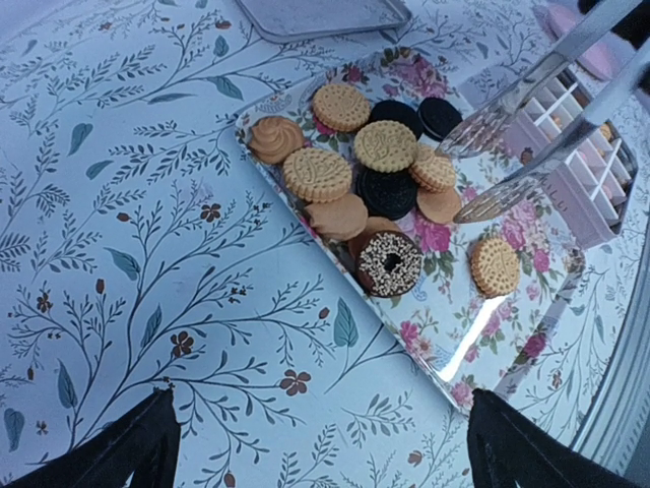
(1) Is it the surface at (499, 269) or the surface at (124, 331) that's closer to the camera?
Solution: the surface at (124, 331)
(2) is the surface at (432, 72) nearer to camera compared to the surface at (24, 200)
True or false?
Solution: false
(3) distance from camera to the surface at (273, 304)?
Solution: about 22.0 centimetres
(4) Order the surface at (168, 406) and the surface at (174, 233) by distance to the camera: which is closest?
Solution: the surface at (168, 406)
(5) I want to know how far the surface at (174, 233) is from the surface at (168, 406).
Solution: about 15.3 centimetres
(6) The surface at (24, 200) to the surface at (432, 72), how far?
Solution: about 38.2 centimetres
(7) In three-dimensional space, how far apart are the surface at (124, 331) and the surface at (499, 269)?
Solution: about 27.6 centimetres
